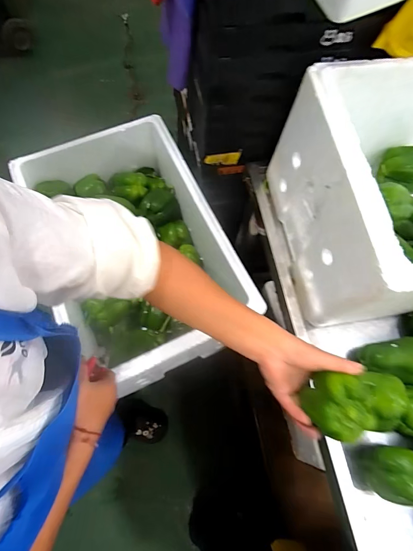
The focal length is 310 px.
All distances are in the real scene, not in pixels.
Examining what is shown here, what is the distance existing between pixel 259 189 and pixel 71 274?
50.4 cm

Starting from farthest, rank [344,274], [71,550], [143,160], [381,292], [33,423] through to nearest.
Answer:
[71,550] → [143,160] → [344,274] → [381,292] → [33,423]

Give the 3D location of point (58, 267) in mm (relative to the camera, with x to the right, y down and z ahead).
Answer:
(-130, -7, 268)

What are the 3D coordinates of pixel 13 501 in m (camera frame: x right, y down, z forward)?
(-0.142, 0.167, 0.220)

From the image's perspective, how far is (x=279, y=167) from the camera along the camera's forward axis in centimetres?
60.9

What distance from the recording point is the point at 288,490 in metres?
1.005

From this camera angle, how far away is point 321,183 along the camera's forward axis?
471 millimetres

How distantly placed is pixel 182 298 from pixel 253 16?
414mm

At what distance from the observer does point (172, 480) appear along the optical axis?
3.709 feet

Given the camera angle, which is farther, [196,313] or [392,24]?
[392,24]

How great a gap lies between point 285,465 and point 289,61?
1.111m

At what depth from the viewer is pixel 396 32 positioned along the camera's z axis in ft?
1.549

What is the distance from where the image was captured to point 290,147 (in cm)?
55.1

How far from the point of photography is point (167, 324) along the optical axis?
715 mm

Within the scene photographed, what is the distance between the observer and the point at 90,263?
0.959 ft

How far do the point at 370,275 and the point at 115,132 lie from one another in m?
0.626

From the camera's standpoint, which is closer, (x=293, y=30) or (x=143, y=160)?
(x=293, y=30)

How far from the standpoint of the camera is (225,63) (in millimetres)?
488

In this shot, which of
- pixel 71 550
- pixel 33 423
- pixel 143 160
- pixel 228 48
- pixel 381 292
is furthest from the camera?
pixel 71 550

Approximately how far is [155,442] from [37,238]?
113.1cm

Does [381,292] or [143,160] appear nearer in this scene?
[381,292]

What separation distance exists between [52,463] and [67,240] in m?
0.206

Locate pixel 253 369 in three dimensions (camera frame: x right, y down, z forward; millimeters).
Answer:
(193, 387, 1274)
